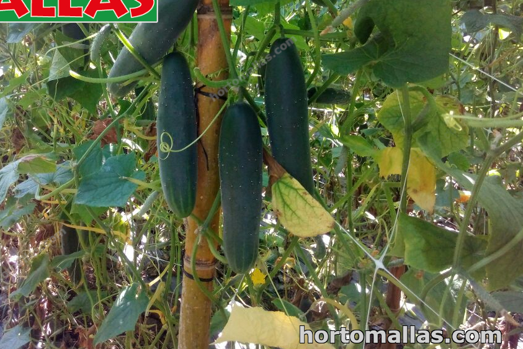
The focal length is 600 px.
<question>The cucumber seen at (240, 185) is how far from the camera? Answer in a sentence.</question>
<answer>The z-distance from the camera to the cucumber seen at (240, 185) is 0.771 metres.</answer>
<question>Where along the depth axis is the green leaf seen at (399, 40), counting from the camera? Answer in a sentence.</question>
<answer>From the lens, the green leaf seen at (399, 40) is about 0.726 metres away.</answer>
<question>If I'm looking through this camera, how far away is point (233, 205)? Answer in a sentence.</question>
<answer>The camera depth at point (233, 205) is 0.771 metres.</answer>
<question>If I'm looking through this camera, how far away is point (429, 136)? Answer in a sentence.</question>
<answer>The estimated depth of point (429, 136) from the camera is 0.793 metres.</answer>
